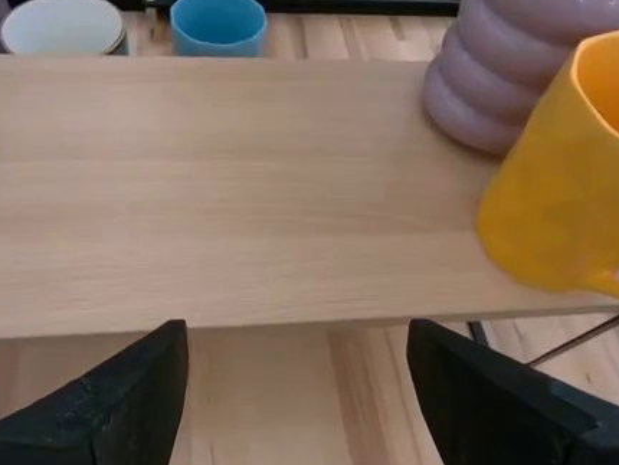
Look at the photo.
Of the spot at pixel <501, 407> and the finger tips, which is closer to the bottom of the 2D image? The spot at pixel <501, 407>
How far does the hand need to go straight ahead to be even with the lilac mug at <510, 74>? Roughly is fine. 17 centimetres
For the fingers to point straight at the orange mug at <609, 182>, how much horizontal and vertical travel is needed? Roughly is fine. Right 12 centimetres; up 2 centimetres
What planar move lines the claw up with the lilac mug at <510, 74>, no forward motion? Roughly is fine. Right 12 centimetres; up 6 centimetres
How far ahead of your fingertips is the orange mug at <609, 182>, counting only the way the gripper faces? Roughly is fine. 8 centimetres
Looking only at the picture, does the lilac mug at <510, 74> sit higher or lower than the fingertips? Higher
